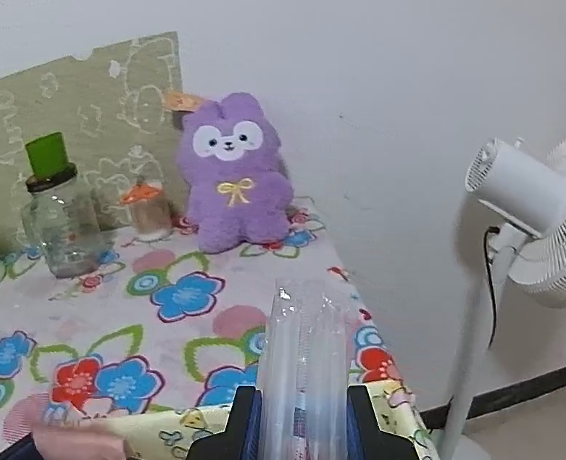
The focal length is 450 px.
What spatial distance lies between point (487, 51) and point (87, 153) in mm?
663

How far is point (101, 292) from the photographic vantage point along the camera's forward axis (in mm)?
512

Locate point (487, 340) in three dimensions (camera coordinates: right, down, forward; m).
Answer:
(0.362, 0.189, 0.714)

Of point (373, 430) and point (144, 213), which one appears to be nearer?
point (373, 430)

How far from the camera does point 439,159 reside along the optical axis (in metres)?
0.729

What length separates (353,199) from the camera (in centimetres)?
73.8

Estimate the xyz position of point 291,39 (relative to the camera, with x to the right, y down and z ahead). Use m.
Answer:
(0.011, -0.282, 0.617)

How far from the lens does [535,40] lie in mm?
651

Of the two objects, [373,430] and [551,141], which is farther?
[551,141]

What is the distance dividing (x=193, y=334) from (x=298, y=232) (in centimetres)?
22.5

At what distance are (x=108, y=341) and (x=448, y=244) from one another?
2.067 feet

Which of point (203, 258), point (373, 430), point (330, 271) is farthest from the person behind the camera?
point (203, 258)

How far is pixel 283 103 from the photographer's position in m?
0.655

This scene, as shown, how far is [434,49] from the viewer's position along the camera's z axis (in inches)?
25.50

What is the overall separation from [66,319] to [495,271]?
61.6 centimetres

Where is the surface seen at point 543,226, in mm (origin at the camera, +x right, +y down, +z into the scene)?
(387, -16, 588)

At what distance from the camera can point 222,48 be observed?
60.9 centimetres

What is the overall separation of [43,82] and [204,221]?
34.0 cm

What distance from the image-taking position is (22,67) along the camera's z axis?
1.839ft

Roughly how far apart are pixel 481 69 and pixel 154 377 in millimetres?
673

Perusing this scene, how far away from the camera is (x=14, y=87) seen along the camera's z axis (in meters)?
0.571

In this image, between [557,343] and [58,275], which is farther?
[557,343]

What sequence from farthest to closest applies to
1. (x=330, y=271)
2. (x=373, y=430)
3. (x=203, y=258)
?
(x=203, y=258)
(x=330, y=271)
(x=373, y=430)
